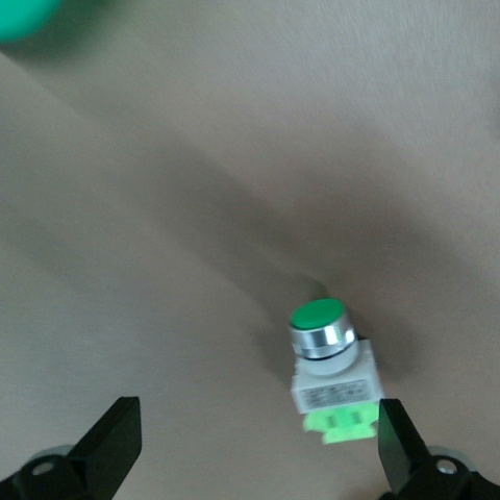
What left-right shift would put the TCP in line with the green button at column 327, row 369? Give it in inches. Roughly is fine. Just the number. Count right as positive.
1
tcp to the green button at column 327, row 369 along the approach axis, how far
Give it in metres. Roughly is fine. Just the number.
0.02
